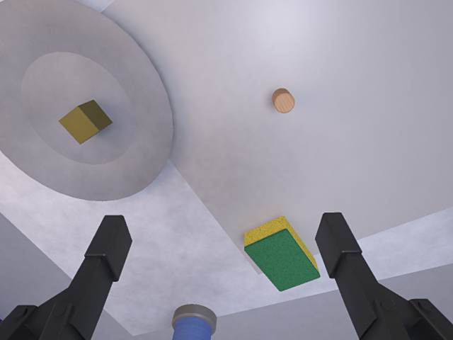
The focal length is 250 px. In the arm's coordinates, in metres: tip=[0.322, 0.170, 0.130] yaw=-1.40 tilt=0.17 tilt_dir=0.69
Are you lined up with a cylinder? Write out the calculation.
Cylinder: pixel (283, 100)
Where the gripper would land: (235, 124)
Error right in the image ≈ 0.051 m
Error up in the image ≈ 0.038 m
Image right, in the arm's axes = (cos(yaw), sin(yaw)) = (cos(-1.40), sin(-1.40)) = (0.170, -0.985)
Image up, in the arm's axes = (-sin(yaw), cos(yaw)) = (0.985, 0.170)
Move = error right * image right + error up * image up = 0.051 * (0.170, -0.985) + 0.038 * (0.985, 0.170) = (0.046, -0.044) m
Goal = tip + move = (0.322, 0.170) + (0.046, -0.044) = (0.368, 0.126) m
Length of the move = sqrt(0.046^2 + (-0.044)^2) = 0.064 m
Lined up (within 0.02 m)? 0.064 >= 0.02, so no
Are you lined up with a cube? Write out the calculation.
Cube: pixel (85, 121)
Where the gripper would land: (235, 124)
Error right in the image ≈ -0.171 m
Error up in the image ≈ 0.014 m
Image right, in the arm's axes = (cos(yaw), sin(yaw)) = (cos(-1.40), sin(-1.40)) = (0.170, -0.985)
Image up, in the arm's axes = (-sin(yaw), cos(yaw)) = (0.985, 0.170)
Move = error right * image right + error up * image up = -0.171 * (0.170, -0.985) + 0.014 * (0.985, 0.170) = (-0.015, 0.171) m
Goal = tip + move = (0.322, 0.170) + (-0.015, 0.171) = (0.307, 0.341) m
Length of the move = sqrt((-0.015)^2 + 0.171^2) = 0.172 m
Lined up (within 0.02 m)? 0.172 >= 0.02, so no
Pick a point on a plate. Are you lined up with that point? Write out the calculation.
Plate: pixel (66, 75)
Where the gripper would land: (235, 124)
Error right in the image ≈ -0.202 m
Error up in the image ≈ 0.059 m
Image right, in the arm's axes = (cos(yaw), sin(yaw)) = (cos(-1.40), sin(-1.40)) = (0.170, -0.985)
Image up, in the arm's axes = (-sin(yaw), cos(yaw)) = (0.985, 0.170)
Move = error right * image right + error up * image up = -0.202 * (0.170, -0.985) + 0.059 * (0.985, 0.170) = (0.024, 0.209) m
Goal = tip + move = (0.322, 0.170) + (0.024, 0.209) = (0.346, 0.379) m
Length of the move = sqrt(0.024^2 + 0.209^2) = 0.210 m
Lined up (within 0.02 m)? 0.210 >= 0.02, so no
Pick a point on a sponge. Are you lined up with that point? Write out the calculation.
Sponge: pixel (281, 254)
Where the gripper would land: (235, 124)
Error right in the image ≈ 0.071 m
Error up in the image ≈ -0.185 m
Image right, in the arm's axes = (cos(yaw), sin(yaw)) = (cos(-1.40), sin(-1.40)) = (0.170, -0.985)
Image up, in the arm's axes = (-sin(yaw), cos(yaw)) = (0.985, 0.170)
Move = error right * image right + error up * image up = 0.071 * (0.170, -0.985) + (-0.185) * (0.985, 0.170) = (-0.170, -0.101) m
Goal = tip + move = (0.322, 0.170) + (-0.170, -0.101) = (0.152, 0.069) m
Length of the move = sqrt((-0.170)^2 + (-0.101)^2) = 0.198 m
Lined up (within 0.02 m)? 0.198 >= 0.02, so no
